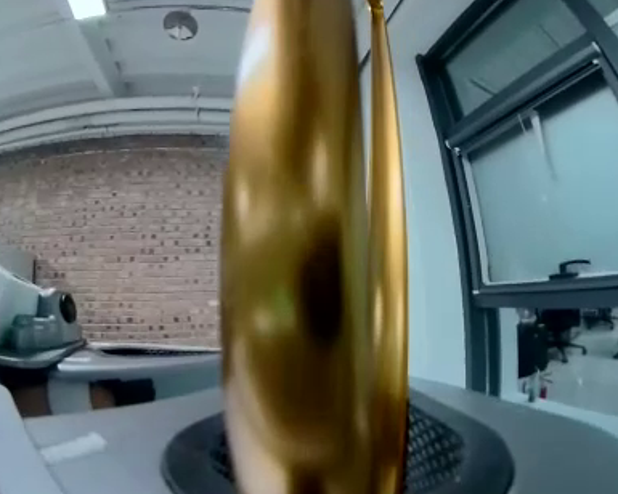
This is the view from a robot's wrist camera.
For the log: distance between the spot at (190, 271) and the spot at (532, 148) (meters)? The spot at (532, 148) lies at a distance from the spot at (190, 271) of about 2.148 m.
how far the spot at (450, 151) from the spot at (517, 329)
Report lengths in meters. From the spot at (450, 151) to the spot at (517, 329) it is 1.031 m.
So how much further back is the spot at (517, 329) than the spot at (549, 262), then (meters)? The difference in camera distance, the spot at (517, 329) minus the spot at (549, 262), is 0.328 m.
Does the spot at (180, 271) appear closer to the camera than the spot at (461, 172) in this picture? Write 1 for yes and 0 for no. 0
